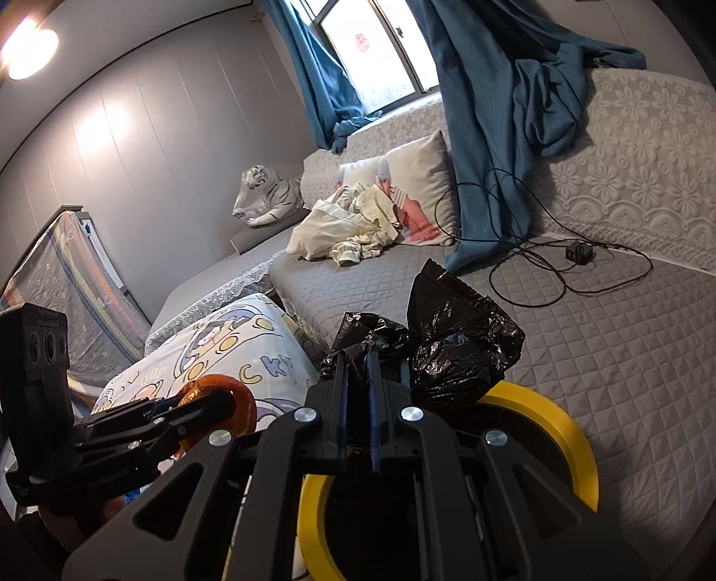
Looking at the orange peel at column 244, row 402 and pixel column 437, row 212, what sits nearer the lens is the orange peel at column 244, row 402.
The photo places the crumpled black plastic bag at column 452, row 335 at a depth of 13.9 cm.
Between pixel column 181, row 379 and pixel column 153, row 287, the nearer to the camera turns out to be pixel column 181, row 379.
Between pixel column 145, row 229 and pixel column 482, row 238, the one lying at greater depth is pixel column 145, row 229.
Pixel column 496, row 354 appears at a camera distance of 13.0 cm.
